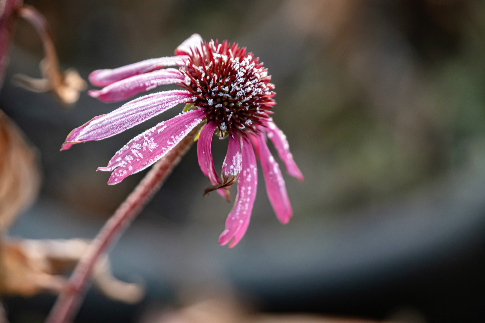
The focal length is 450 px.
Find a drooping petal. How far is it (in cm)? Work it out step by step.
Pixel: (125, 116)
Opposite edges: (62, 143), (188, 92)
Span in pixels = √((188 − 62)² + (143 − 92)²) = 136 px
True span ≈ 4.0 cm
Distance = focal length × true span / span in pixels = 450 × 4.0 / 136 = 13.2 cm
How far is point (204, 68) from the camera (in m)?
0.162
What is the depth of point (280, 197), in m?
0.164
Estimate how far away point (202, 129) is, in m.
0.147
